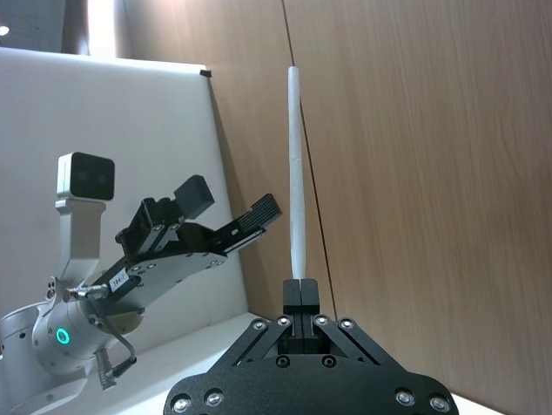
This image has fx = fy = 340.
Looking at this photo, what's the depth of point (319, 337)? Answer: About 0.144 m
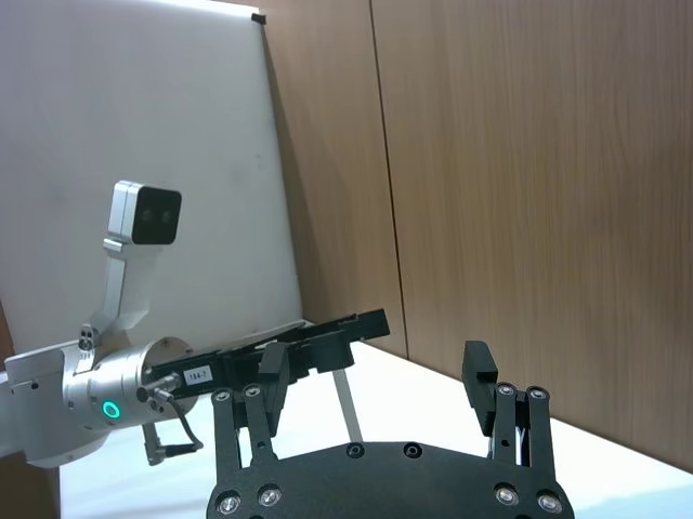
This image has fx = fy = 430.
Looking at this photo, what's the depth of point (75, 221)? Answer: About 0.734 m
